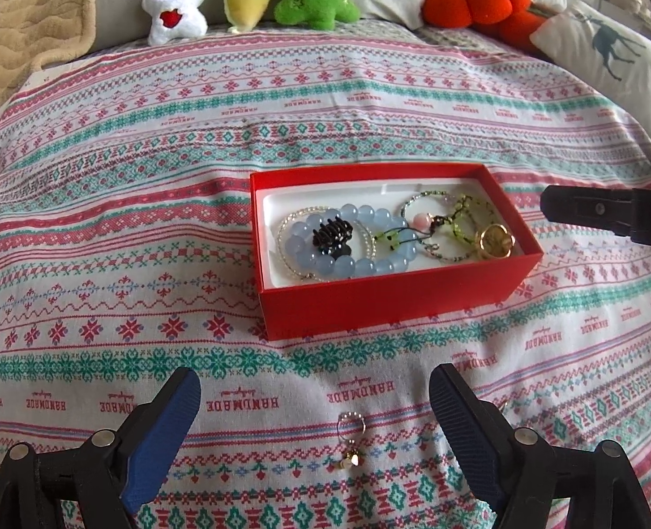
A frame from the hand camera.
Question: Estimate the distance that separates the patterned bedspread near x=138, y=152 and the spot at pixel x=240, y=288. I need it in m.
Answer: 0.181 metres

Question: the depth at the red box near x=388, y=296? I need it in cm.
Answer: 18.1 centimetres

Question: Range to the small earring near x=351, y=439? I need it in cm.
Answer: 16.9 centimetres

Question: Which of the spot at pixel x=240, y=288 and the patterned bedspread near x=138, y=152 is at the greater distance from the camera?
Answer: the patterned bedspread near x=138, y=152

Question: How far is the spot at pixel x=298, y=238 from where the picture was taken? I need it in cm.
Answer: 19.4 centimetres

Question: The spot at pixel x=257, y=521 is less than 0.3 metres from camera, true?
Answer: yes

